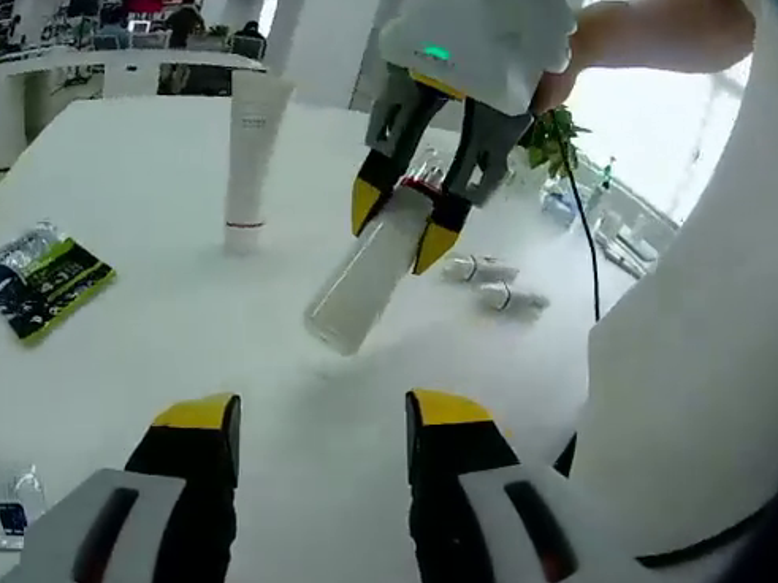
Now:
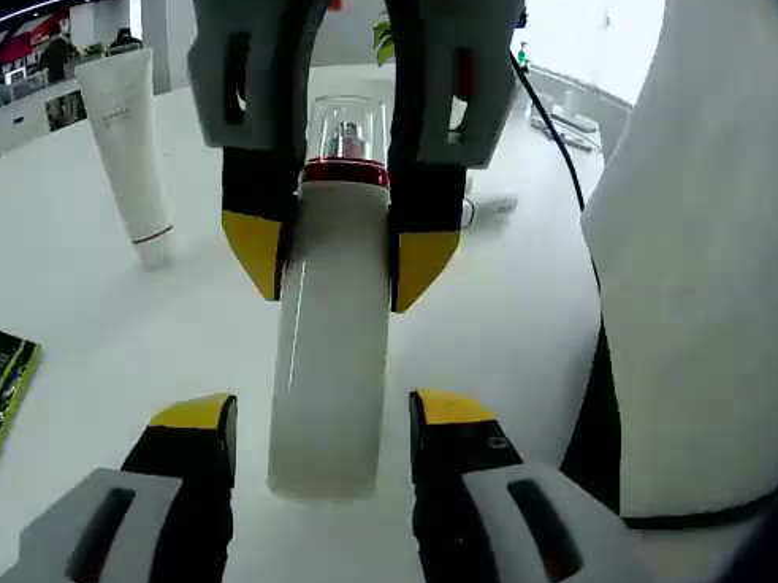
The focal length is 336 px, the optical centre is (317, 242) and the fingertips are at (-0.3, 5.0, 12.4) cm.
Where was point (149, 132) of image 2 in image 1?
[274, 146]
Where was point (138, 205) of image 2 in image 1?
[243, 196]
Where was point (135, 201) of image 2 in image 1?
[241, 192]
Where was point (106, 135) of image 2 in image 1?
[240, 132]
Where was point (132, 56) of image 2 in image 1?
[281, 80]
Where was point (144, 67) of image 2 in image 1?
[289, 94]
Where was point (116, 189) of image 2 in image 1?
[231, 175]
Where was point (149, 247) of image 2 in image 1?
[238, 234]
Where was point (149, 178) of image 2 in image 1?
[260, 179]
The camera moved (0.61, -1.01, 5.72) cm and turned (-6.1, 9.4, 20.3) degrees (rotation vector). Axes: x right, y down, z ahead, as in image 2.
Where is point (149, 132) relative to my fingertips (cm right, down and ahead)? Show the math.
In image 1: (274, 146)
Lens distortion: too large to triangulate
Estimated depth: about 22.4 cm
Right of the camera: about -12.9 cm
Down from the camera: about -8.5 cm
Offset = (right, down, depth) - fingertips = (-12.9, -8.5, 22.4) - (-0.3, 5.0, 12.4) = (-12.6, -13.5, 10.0) cm
Would the fingertips close on that exact spot? no
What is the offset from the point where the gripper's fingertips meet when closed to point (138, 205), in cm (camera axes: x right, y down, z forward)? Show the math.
In image 1: (243, 196)
Lens distortion: too large to triangulate
Estimated depth: about 24.2 cm
Right of the camera: about -14.4 cm
Down from the camera: about -3.0 cm
Offset = (right, down, depth) - fingertips = (-14.4, -3.0, 24.2) - (-0.3, 5.0, 12.4) = (-14.1, -8.0, 11.8) cm
Would the fingertips close on that exact spot? no
